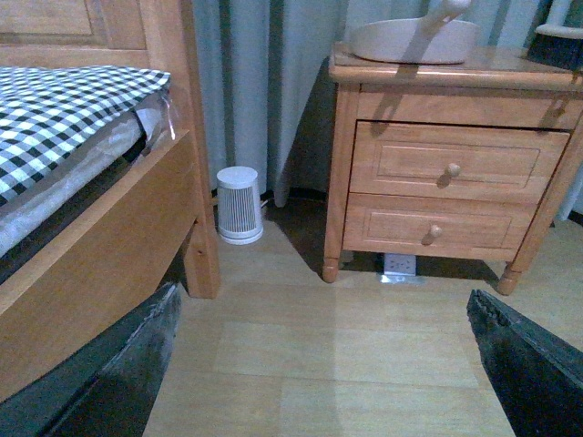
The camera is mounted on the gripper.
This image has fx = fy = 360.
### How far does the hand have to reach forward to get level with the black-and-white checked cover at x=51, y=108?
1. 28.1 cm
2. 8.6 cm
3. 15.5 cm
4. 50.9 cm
1.

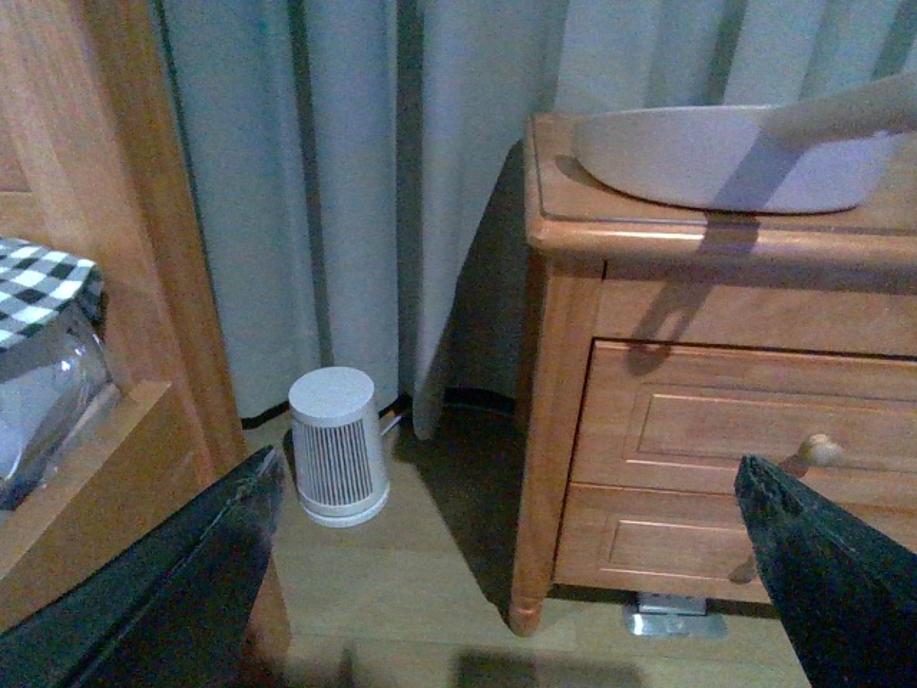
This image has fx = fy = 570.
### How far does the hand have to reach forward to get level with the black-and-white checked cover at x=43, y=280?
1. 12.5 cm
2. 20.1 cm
2.

